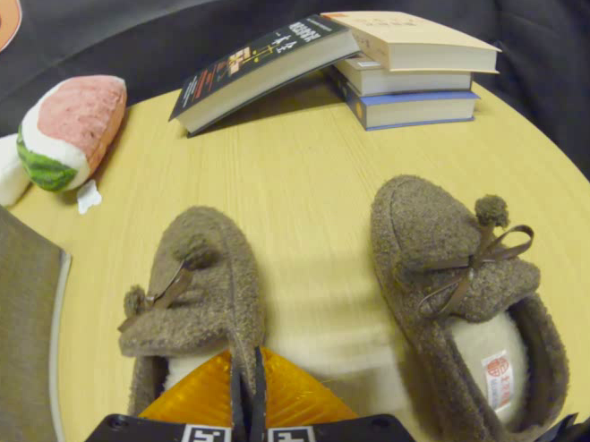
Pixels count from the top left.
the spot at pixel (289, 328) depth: 18.6 centimeters
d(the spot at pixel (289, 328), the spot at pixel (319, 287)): 4.1 centimeters
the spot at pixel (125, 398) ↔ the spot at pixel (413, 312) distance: 21.7 centimeters
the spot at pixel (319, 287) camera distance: 20.5 centimeters
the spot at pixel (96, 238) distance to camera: 26.5 centimeters
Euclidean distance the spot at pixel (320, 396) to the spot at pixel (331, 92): 44.7 centimeters
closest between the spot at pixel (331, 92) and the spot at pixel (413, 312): the spot at pixel (413, 312)
